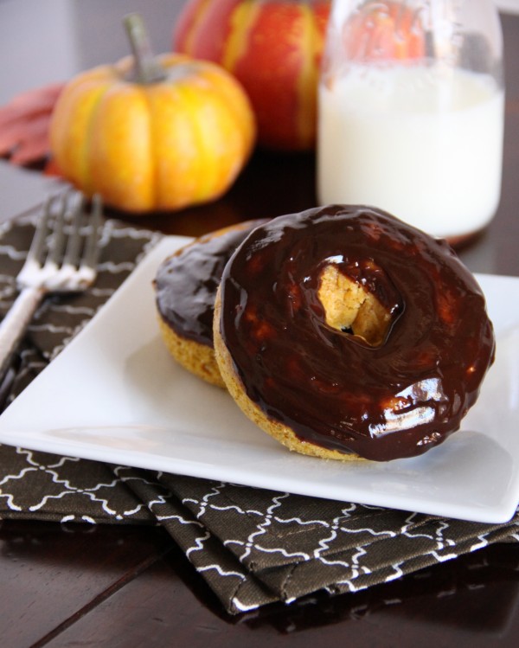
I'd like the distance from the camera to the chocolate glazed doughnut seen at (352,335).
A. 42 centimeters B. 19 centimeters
A
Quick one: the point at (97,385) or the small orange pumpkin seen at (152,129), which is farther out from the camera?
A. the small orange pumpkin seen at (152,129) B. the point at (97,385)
A
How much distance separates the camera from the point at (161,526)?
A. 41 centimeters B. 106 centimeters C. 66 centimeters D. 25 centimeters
A
